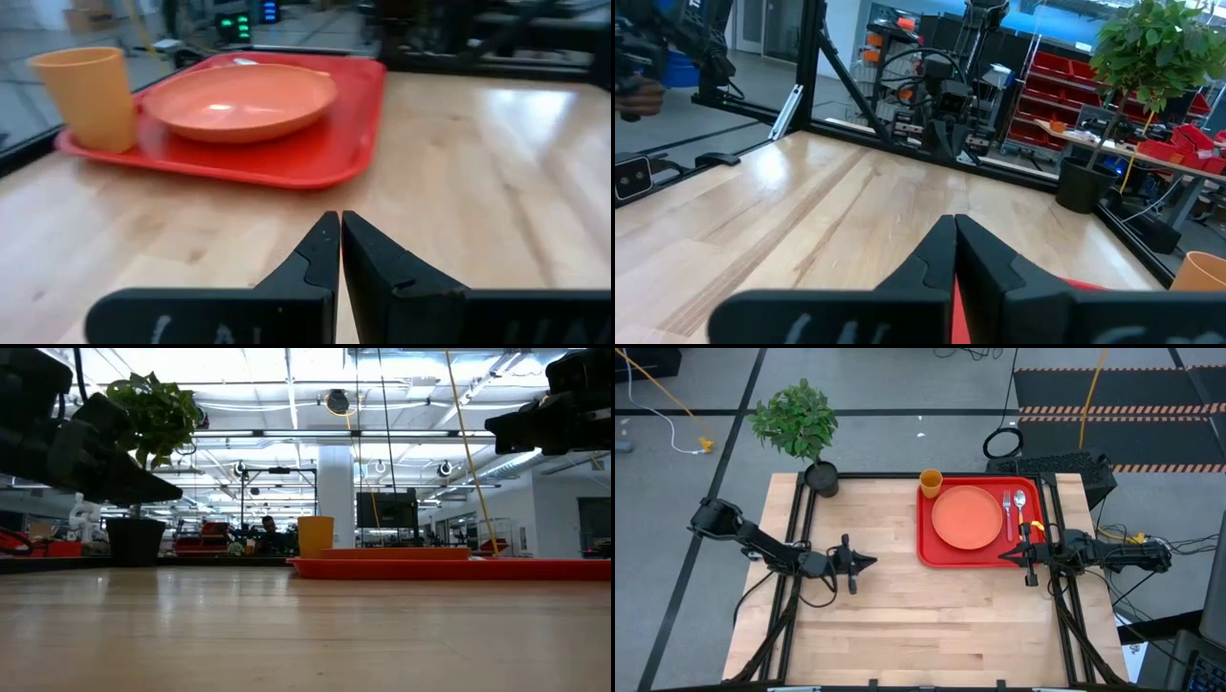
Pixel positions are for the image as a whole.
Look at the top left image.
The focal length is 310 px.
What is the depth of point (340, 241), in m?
0.092
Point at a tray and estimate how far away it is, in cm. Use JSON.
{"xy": [325, 157], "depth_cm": 35.7}
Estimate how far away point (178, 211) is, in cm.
27.7
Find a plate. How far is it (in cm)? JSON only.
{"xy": [239, 98], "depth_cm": 48.9}
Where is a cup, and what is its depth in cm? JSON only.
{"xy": [88, 95], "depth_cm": 30.2}
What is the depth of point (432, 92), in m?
0.563
